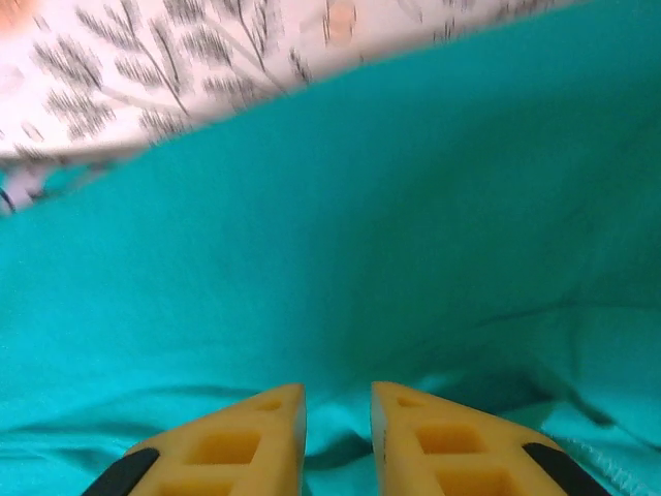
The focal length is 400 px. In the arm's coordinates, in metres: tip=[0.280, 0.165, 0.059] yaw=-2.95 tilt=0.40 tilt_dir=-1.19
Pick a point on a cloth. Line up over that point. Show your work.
Cloth: at (432, 221)
Going straight down, the gripper lands at: (344, 362)
Offset right in the image ≈ 0.025 m
Offset up in the image ≈ 0.042 m
Image right, in the arm's axes = (cos(yaw), sin(yaw)) = (cos(-2.95), sin(-2.95)) = (-0.982, -0.190)
Image up, in the arm's axes = (-sin(yaw), cos(yaw)) = (0.190, -0.982)
Move = offset right × image right + offset up × image up = 0.025 × (-0.982, -0.190) + 0.042 × (0.190, -0.982) = (-0.017, -0.046) m
Target = tip + move = (0.280, 0.165) + (-0.017, -0.046) = (0.263, 0.119) m
Length of the move = √((-0.017)² + (-0.046)²) = 0.049 m
Lined up to begin with (within 0.02 m)? 0.049 ≥ 0.02, so no
